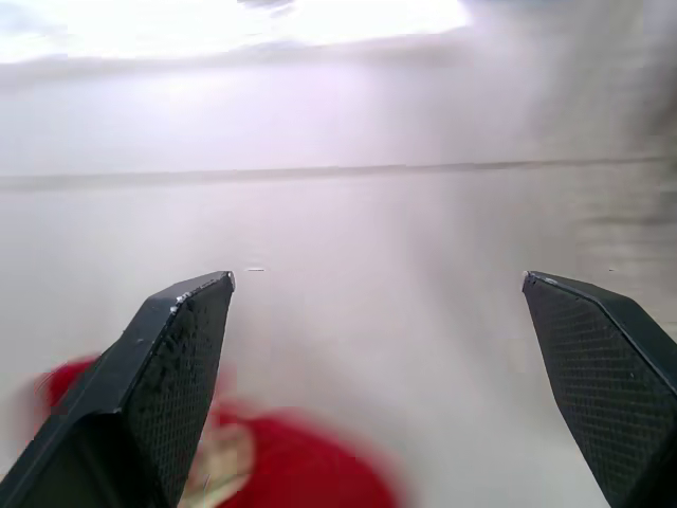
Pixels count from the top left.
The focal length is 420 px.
the spot at x=562, y=355 z distance from camera: 0.08 meters
depth at the spot at x=324, y=50: 0.34 meters
farther from viewpoint the spot at x=292, y=35 vs the spot at x=639, y=405: the spot at x=292, y=35
the spot at x=583, y=372 camera range: 0.08 meters
the spot at x=144, y=50 distance from viewpoint: 0.32 meters
the spot at x=164, y=432 depth value: 0.06 meters
